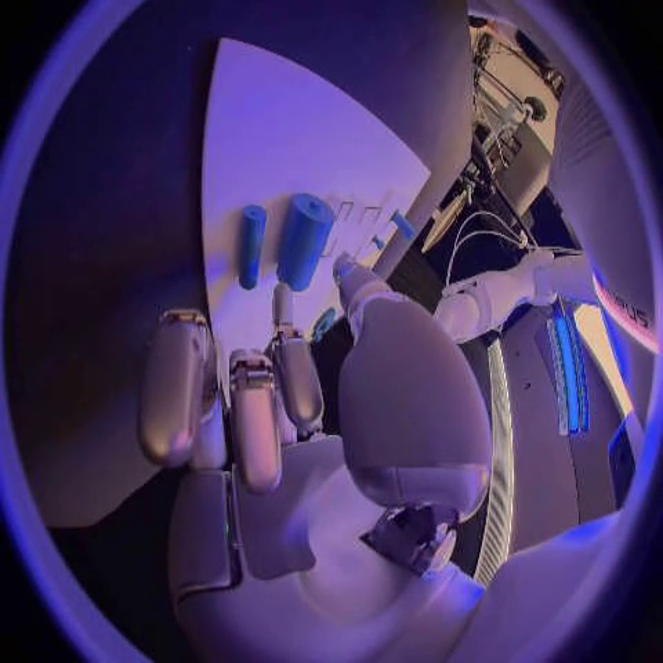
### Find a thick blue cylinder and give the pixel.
304,239

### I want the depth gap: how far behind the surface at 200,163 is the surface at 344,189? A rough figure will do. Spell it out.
Nine centimetres

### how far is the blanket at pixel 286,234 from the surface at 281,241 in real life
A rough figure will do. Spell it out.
Blanket not found

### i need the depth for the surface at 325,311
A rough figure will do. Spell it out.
Thirty-nine centimetres

